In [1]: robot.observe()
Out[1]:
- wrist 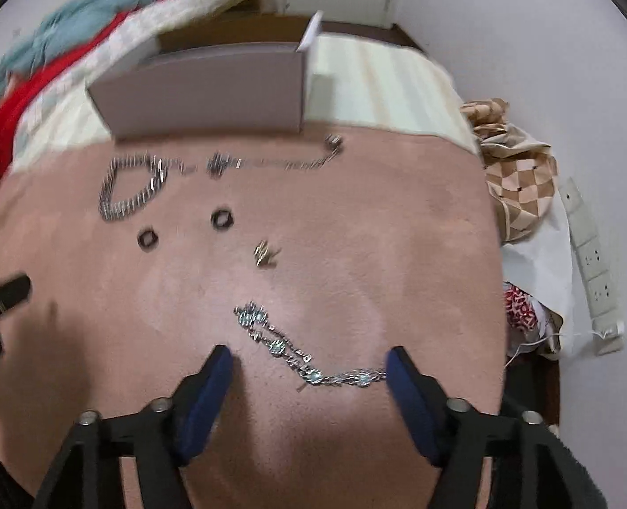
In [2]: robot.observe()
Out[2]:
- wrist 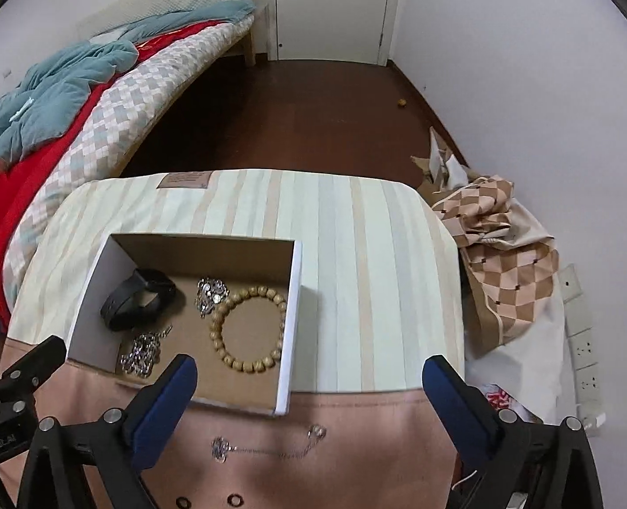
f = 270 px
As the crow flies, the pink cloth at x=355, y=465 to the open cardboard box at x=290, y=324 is 13.7 centimeters.
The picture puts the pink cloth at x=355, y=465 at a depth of 17.3 centimeters.
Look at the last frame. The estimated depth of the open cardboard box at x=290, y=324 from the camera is 16.5 centimeters.
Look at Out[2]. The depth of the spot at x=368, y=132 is 120.5 centimeters.
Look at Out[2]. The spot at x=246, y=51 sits 163.1 centimeters from the camera.
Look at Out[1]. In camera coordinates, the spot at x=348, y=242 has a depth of 15.4 centimeters.
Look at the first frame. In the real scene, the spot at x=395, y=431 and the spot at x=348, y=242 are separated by 10.4 centimeters, point to point.
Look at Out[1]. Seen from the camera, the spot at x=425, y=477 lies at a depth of 9.6 centimeters.
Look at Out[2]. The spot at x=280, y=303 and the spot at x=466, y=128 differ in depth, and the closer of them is the spot at x=280, y=303.
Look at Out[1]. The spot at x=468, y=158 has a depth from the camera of 20.4 centimeters.
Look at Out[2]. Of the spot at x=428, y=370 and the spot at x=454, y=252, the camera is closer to the spot at x=428, y=370.
